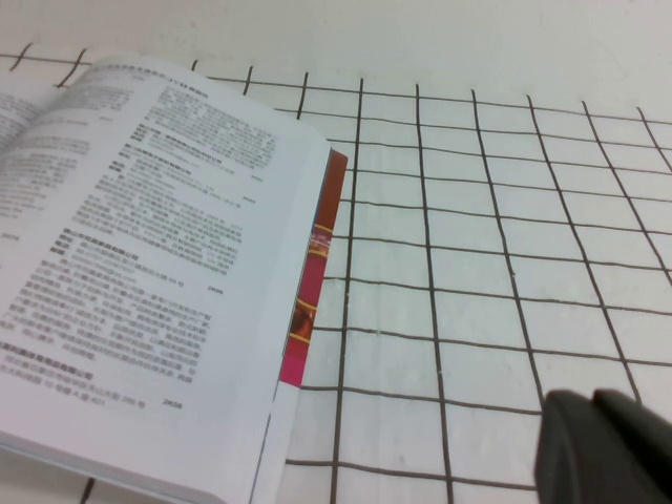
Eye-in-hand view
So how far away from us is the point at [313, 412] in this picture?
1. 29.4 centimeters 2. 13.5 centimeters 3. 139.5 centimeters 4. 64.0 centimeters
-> 1
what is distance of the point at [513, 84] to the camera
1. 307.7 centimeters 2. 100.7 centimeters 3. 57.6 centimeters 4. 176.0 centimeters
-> 3
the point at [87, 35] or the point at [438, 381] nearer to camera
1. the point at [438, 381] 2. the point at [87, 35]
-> 1
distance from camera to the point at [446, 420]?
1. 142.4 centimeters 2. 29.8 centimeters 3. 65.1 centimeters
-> 2
